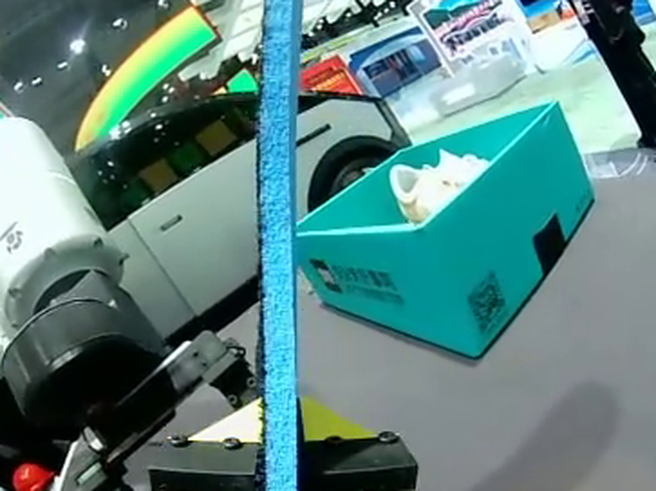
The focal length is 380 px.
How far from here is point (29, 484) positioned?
3.806 ft

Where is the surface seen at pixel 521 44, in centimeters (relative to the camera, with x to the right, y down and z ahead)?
(336.8, -340.2, 526.8)

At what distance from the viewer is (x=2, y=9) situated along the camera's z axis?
3118 mm

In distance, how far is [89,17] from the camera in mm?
4514

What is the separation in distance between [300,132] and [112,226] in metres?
1.465

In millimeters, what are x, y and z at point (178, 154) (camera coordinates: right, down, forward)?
(-1000, -630, 2406)

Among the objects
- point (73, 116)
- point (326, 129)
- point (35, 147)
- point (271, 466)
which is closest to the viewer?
point (271, 466)

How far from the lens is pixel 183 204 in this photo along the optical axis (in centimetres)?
236.1

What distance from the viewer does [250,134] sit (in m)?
2.617

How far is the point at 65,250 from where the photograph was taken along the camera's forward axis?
19.0 cm

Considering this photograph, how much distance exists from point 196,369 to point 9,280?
0.420ft

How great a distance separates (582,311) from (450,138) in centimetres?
37.6

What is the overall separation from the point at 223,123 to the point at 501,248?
99.26 inches

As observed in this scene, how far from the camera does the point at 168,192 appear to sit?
91.26 inches

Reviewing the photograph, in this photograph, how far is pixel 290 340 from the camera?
0.070 meters

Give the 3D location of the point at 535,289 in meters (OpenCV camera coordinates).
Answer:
(0.217, 0.043, 0.355)

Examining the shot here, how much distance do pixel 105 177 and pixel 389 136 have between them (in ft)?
7.247

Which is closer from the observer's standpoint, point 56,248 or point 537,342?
point 56,248

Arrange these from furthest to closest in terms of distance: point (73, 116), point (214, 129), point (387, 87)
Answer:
point (387, 87), point (73, 116), point (214, 129)

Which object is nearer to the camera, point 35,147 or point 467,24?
point 35,147

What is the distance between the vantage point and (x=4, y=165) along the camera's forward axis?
0.668 ft

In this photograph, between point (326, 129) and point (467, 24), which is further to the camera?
point (467, 24)

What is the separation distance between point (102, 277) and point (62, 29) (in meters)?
6.717
